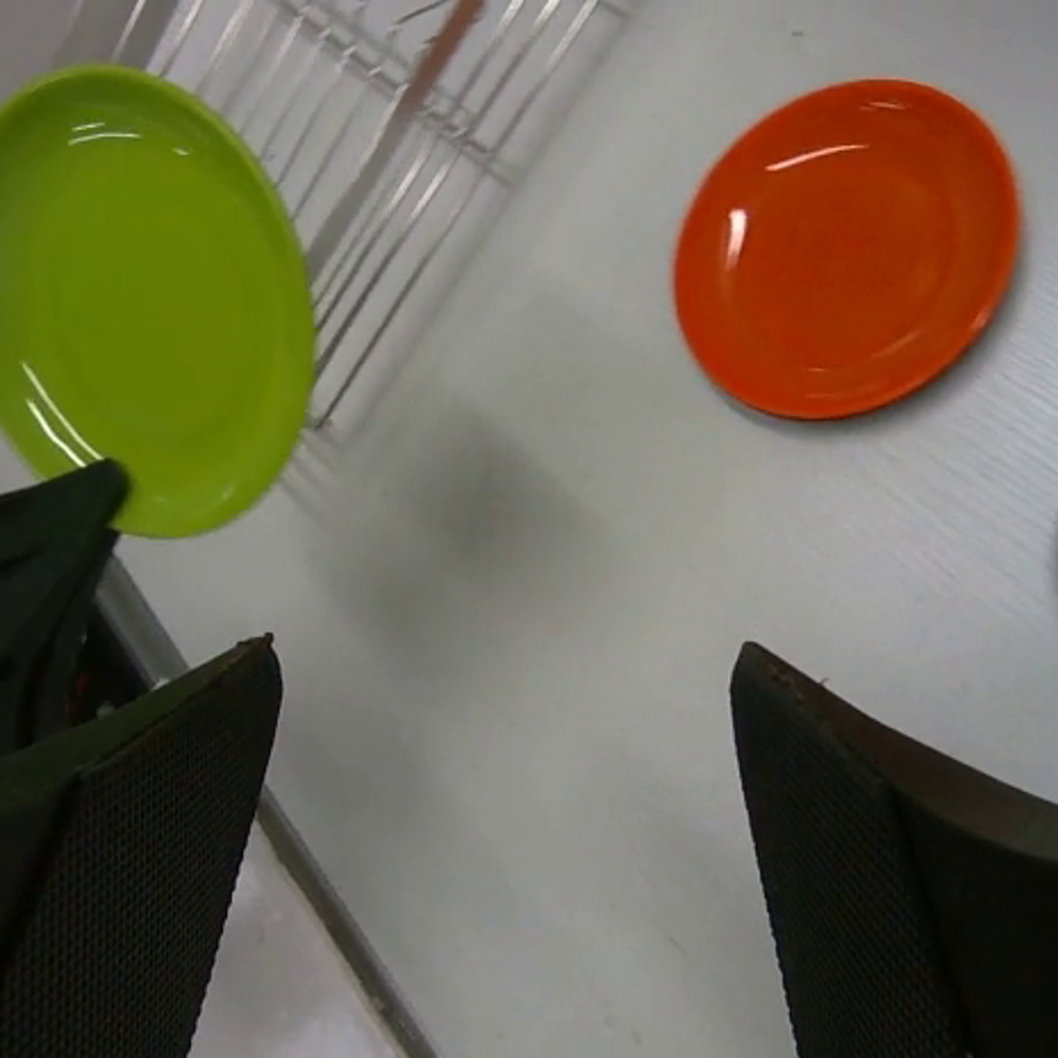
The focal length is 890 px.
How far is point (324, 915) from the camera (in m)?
0.546
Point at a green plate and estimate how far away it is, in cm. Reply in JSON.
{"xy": [128, 285], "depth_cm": 31.4}
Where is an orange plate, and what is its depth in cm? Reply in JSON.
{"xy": [847, 249], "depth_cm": 40.8}
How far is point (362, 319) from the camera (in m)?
0.571
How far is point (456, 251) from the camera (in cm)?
53.5
